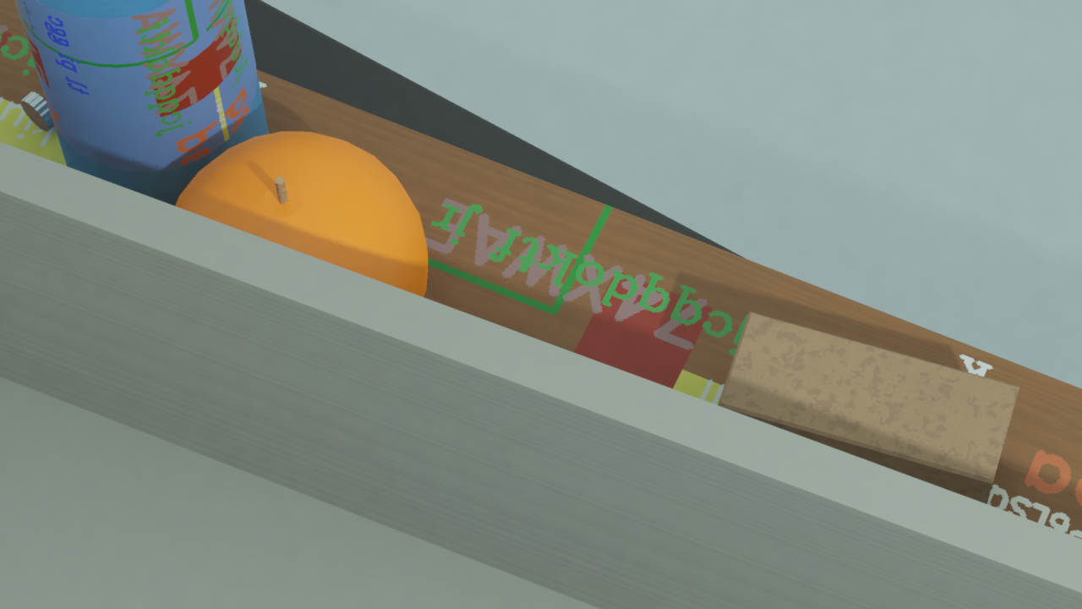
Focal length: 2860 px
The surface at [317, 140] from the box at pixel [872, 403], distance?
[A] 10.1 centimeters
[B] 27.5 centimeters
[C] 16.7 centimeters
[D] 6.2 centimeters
[C]
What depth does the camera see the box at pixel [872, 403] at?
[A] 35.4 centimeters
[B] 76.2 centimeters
[B]
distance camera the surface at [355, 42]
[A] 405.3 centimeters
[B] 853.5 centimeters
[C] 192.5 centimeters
[C]
